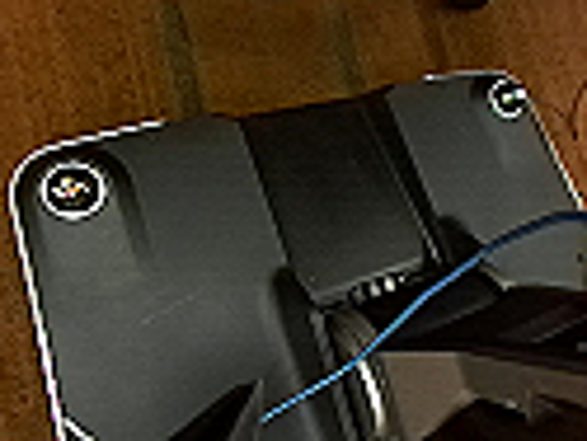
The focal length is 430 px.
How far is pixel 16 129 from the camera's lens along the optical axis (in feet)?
2.162

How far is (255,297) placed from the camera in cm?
42.1

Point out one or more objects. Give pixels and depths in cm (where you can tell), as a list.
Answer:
- brown wooden floor [72,68]: 69.6 cm
- thin blue cable [429,293]

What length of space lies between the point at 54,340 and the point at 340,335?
24.8 centimetres

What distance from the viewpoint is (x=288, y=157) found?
0.516 m

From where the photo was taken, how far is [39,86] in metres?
0.678

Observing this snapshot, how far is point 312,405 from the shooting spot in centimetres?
39.5

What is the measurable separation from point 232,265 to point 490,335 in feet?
0.808

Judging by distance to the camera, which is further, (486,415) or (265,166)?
(265,166)

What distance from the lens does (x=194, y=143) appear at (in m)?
0.458

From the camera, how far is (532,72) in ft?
3.285

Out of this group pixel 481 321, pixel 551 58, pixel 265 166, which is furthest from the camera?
pixel 551 58

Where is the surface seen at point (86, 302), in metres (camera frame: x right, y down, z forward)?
(-0.185, 0.074, 0.397)

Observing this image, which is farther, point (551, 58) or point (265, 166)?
point (551, 58)

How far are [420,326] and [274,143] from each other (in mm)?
282

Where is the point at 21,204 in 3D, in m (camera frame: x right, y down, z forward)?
(-0.242, -0.015, 0.400)

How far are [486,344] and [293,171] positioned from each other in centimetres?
31.4

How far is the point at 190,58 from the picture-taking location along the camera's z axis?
2.476 ft
